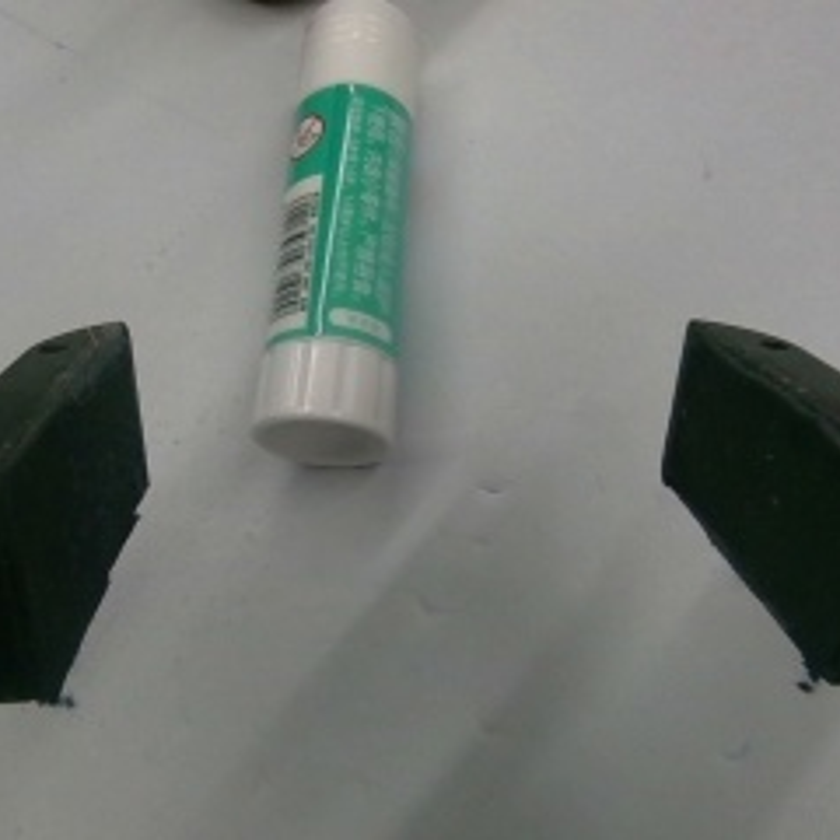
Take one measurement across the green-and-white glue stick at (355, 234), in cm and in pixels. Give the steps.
True size ≈ 2.3 cm
Edges: (281, 230), (403, 237)
Size in pixels = sqrt((403 - 281)^2 + (237 - 230)^2) = 122 px
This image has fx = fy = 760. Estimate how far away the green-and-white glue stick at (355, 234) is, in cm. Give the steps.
Distance = focal length * true size / size in pixels = 760 * 2.3 / 122 = 14.3 cm
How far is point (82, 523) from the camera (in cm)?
8.8
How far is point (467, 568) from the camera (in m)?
0.13
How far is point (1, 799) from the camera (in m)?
0.14
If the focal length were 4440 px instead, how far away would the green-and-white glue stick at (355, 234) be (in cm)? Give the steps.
Distance = focal length * true size / size in pixels = 4440 * 2.3 / 122 = 83.7 cm
